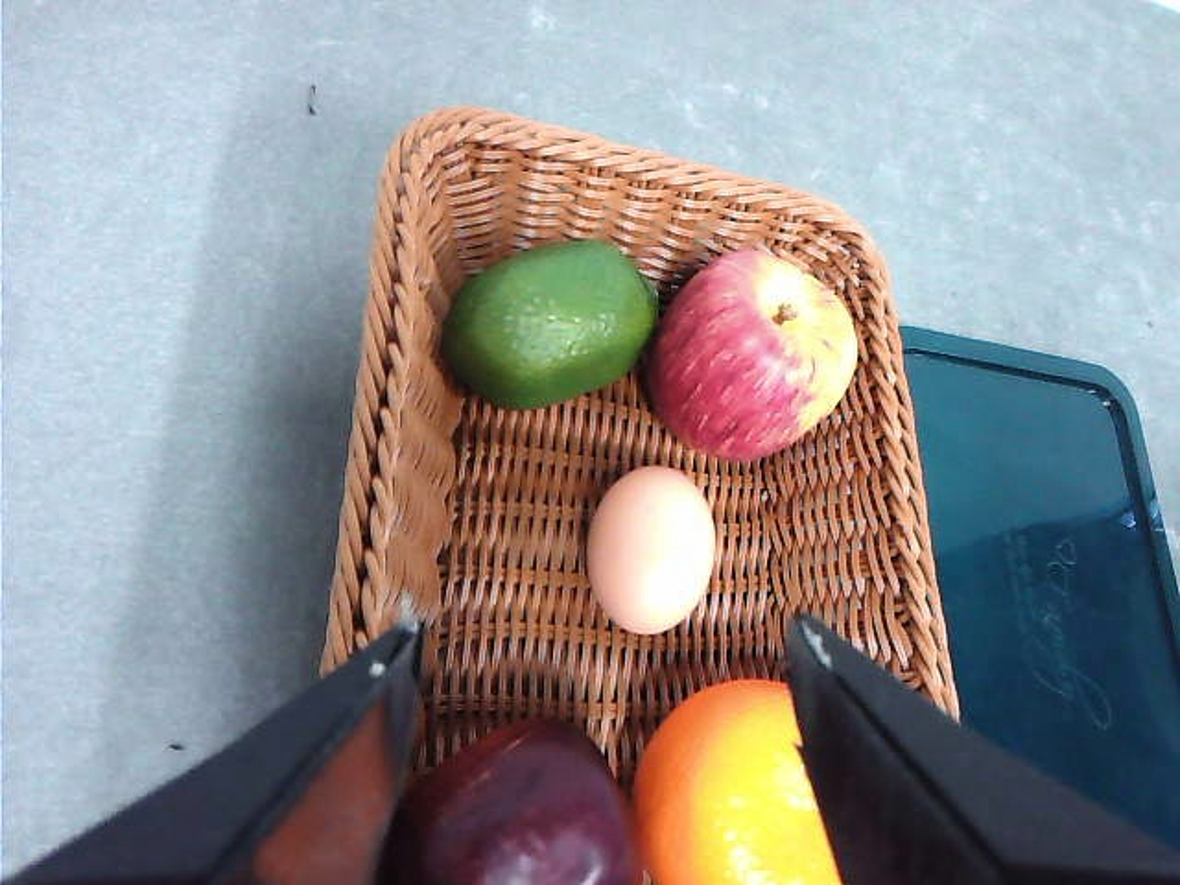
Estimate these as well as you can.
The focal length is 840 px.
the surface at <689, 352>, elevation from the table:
0.063 meters.
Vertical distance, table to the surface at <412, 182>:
0.067 meters.
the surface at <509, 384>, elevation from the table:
0.045 meters.
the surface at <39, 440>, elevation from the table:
0.000 meters.
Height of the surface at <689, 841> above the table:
0.060 meters.
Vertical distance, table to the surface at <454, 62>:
0.000 meters.
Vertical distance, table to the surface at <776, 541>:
0.016 meters.
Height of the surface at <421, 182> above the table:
0.064 meters.
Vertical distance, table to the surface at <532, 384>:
0.048 meters.
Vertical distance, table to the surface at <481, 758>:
0.057 meters.
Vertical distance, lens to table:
0.297 meters.
